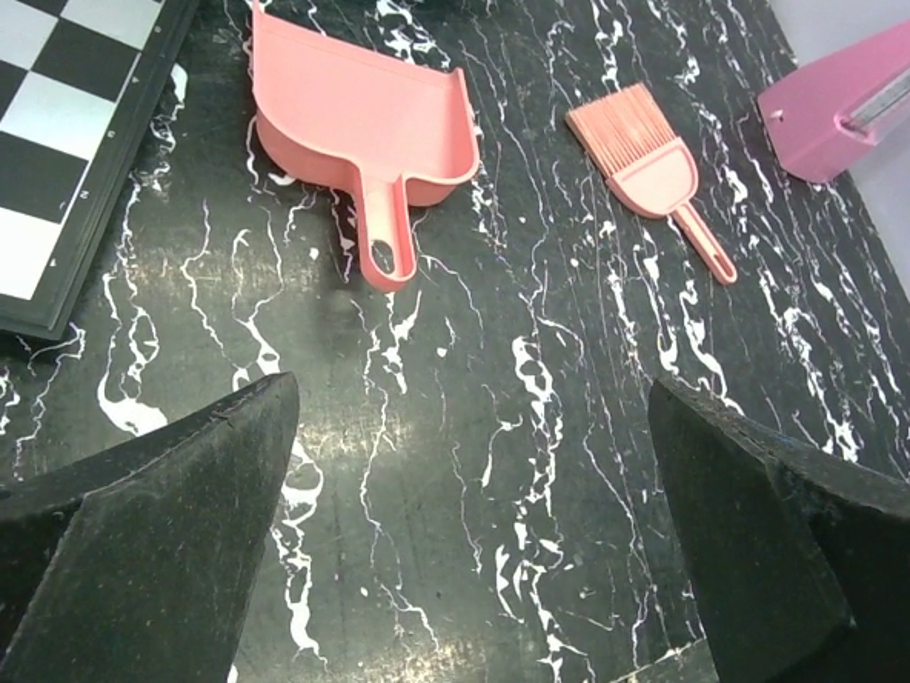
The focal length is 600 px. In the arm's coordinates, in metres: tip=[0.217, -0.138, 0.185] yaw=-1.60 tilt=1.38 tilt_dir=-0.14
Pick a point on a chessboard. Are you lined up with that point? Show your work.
Chessboard: at (94, 14)
Going straight down, the gripper lands at: (290, 499)
Error right in the picture ≈ -0.137 m
Error up in the picture ≈ 0.216 m
Picture right, in the arm's axes = (cos(yaw), sin(yaw)) = (cos(-1.60), sin(-1.60)) = (-0.029, -1.000)
Picture up, in the arm's axes = (-sin(yaw), cos(yaw)) = (1.000, -0.029)
Move = error right * picture right + error up * picture up = -0.137 * (-0.029, -1.000) + 0.216 * (1.000, -0.029) = (0.220, 0.131) m
Target = tip + move = (0.217, -0.138) + (0.220, 0.131) = (0.437, -0.007) m
Distance to move = sqrt(0.220^2 + 0.131^2) = 0.256 m
Lined up (within 0.02 m)? 0.256 >= 0.02, so no
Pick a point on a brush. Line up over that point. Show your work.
Brush: at (623, 129)
Going straight down, the gripper lands at: (290, 499)
Error right in the picture ≈ 0.229 m
Error up in the picture ≈ 0.326 m
Picture right, in the arm's axes = (cos(yaw), sin(yaw)) = (cos(-1.60), sin(-1.60)) = (-0.029, -1.000)
Picture up, in the arm's axes = (-sin(yaw), cos(yaw)) = (1.000, -0.029)
Move = error right * picture right + error up * picture up = 0.229 * (-0.029, -1.000) + 0.326 * (1.000, -0.029) = (0.319, -0.238) m
Target = tip + move = (0.217, -0.138) + (0.319, -0.238) = (0.536, -0.376) m
Distance to move = sqrt(0.319^2 + (-0.238)^2) = 0.398 m
Lined up already (within 0.02 m)? 0.398 >= 0.02, so no
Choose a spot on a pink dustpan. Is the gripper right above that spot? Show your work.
Pink dustpan: at (371, 125)
Going straight down, the gripper lands at: (290, 499)
Error right in the picture ≈ 0.013 m
Error up in the picture ≈ 0.231 m
Picture right, in the arm's axes = (cos(yaw), sin(yaw)) = (cos(-1.60), sin(-1.60)) = (-0.029, -1.000)
Picture up, in the arm's axes = (-sin(yaw), cos(yaw)) = (1.000, -0.029)
Move = error right * picture right + error up * picture up = 0.013 * (-0.029, -1.000) + 0.231 * (1.000, -0.029) = (0.231, -0.020) m
Target = tip + move = (0.217, -0.138) + (0.231, -0.020) = (0.448, -0.158) m
Distance to move = sqrt(0.231^2 + (-0.020)^2) = 0.232 m
Lined up (within 0.02 m)? 0.232 >= 0.02, so no
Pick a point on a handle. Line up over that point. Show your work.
Handle: at (684, 214)
Going straight down, the gripper lands at: (290, 499)
Error right in the picture ≈ 0.292 m
Error up in the picture ≈ 0.264 m
Picture right, in the arm's axes = (cos(yaw), sin(yaw)) = (cos(-1.60), sin(-1.60)) = (-0.029, -1.000)
Picture up, in the arm's axes = (-sin(yaw), cos(yaw)) = (1.000, -0.029)
Move = error right * picture right + error up * picture up = 0.292 * (-0.029, -1.000) + 0.264 * (1.000, -0.029) = (0.256, -0.300) m
Target = tip + move = (0.217, -0.138) + (0.256, -0.300) = (0.473, -0.438) m
Distance to move = sqrt(0.256^2 + (-0.300)^2) = 0.394 m
Lined up already (within 0.02 m)? 0.394 >= 0.02, so no
